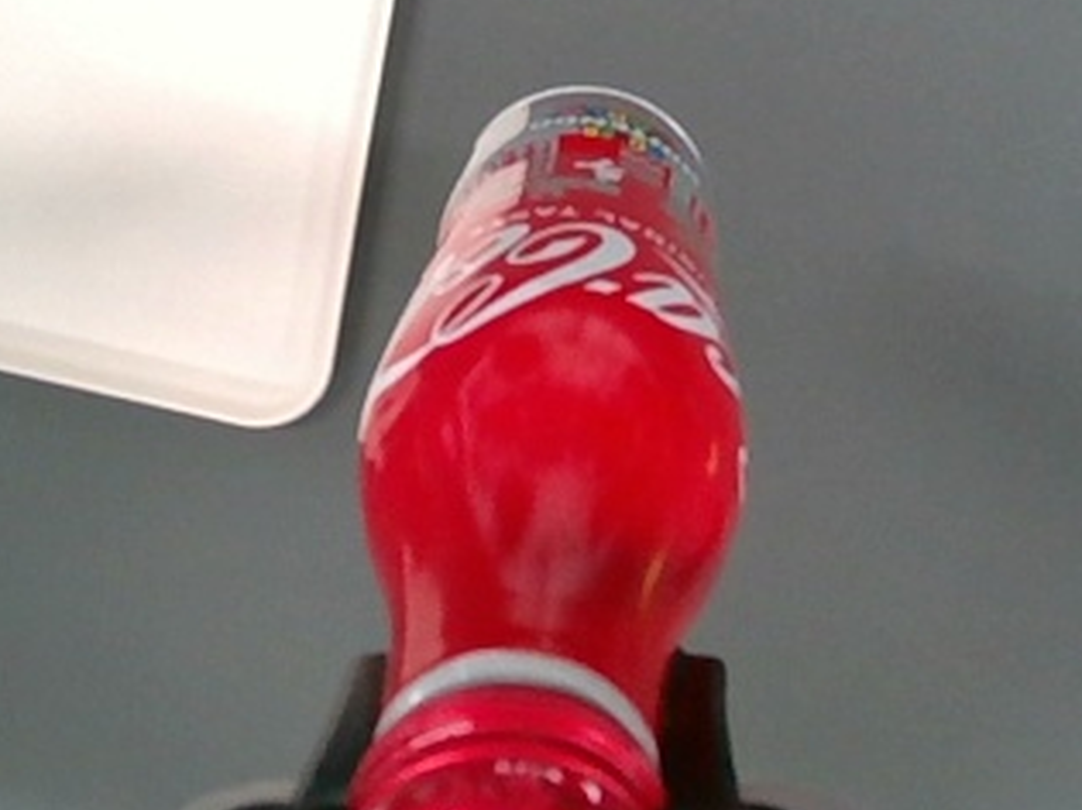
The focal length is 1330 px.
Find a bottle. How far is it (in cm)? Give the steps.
Pixel: (554, 454)
Endpoints: (374, 563), (713, 583)
Size in pixels = sqrt((713 - 374)**2 + (583 - 563)**2) = 340 px
Physical size ~ 4.0 cm
Depth = focal length * physical size / size in pixels = 1330 * 4.0 / 340 = 15.6 cm
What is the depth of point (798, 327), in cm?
55.1
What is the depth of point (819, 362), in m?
0.554
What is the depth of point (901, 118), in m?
0.525
